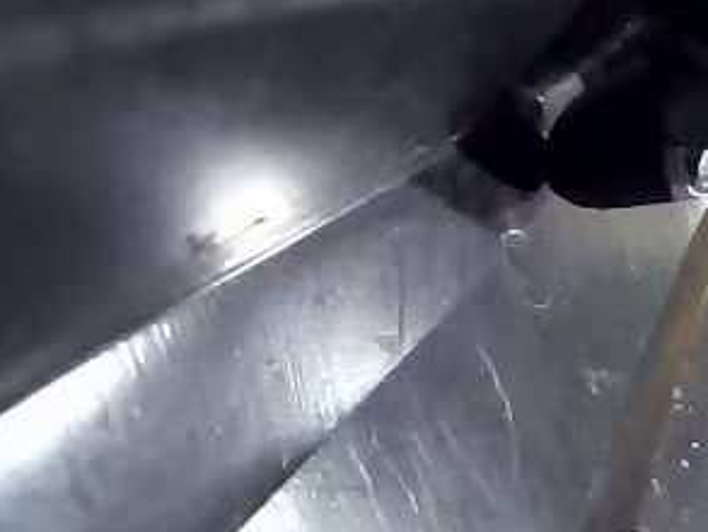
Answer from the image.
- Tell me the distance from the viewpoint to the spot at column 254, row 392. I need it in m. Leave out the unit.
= 0.078
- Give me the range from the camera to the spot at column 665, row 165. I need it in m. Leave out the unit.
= 0.086
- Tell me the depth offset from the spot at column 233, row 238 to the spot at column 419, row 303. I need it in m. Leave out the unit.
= 0.028
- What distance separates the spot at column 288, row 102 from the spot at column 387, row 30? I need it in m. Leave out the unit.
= 0.010
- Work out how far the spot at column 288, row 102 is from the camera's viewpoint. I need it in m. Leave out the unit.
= 0.062
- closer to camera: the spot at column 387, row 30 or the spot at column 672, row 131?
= spot at column 387, row 30
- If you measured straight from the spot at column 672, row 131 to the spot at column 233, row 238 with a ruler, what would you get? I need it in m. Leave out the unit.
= 0.052
